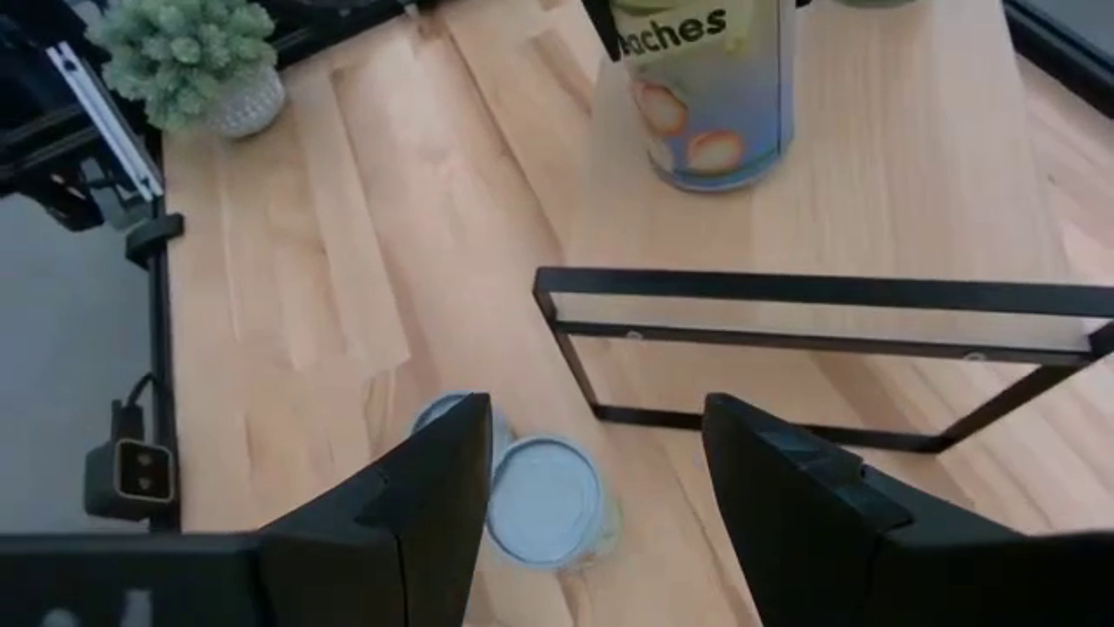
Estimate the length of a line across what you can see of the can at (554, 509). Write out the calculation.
Actual size ~ 6.3 cm
Opposite edges: (554, 438), (554, 570)
Size in pixels = 570 - 438 = 132 px
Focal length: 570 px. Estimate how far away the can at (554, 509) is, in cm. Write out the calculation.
Distance = focal length * actual size / size in pixels = 570 * 6.3 / 132 = 27.2 cm
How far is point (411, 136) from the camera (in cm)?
53.1
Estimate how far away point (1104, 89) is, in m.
0.393
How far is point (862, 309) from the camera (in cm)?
22.3
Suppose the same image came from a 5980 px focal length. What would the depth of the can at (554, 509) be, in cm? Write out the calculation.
Distance = focal length * actual size / size in pixels = 5980 * 6.3 / 132 = 285.4 cm
